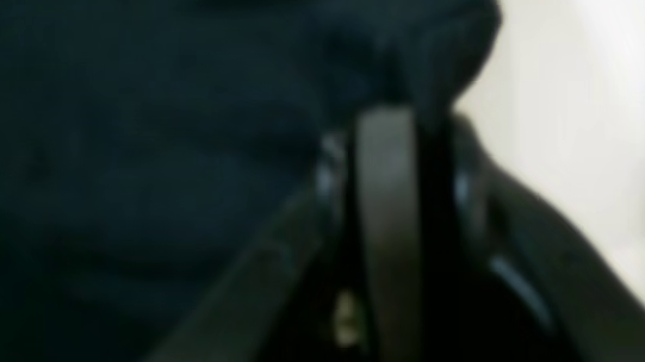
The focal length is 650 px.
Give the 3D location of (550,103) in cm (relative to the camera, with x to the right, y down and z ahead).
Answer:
(6.2, -2.1, 17.2)

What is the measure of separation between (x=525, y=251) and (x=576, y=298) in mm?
11

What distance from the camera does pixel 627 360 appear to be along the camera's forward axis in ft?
0.201

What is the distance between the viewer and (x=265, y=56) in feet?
0.544

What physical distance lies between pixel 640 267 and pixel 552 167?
3.4 cm

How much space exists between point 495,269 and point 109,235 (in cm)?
9.5

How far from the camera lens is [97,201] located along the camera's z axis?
0.155 meters

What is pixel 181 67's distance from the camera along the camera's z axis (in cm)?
16.8

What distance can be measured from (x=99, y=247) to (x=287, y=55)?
0.062 meters

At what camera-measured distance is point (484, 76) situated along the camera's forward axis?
175mm

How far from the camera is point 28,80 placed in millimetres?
171

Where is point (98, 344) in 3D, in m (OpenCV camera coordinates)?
(-0.047, 0.035, 0.147)

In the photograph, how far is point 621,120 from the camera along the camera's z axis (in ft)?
0.555

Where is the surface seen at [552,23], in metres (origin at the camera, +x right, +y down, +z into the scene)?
(0.065, -0.045, 0.179)

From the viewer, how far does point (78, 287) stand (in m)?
0.152

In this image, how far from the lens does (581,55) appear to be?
0.176m

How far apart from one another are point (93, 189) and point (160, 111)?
0.024 metres

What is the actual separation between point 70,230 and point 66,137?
0.024m
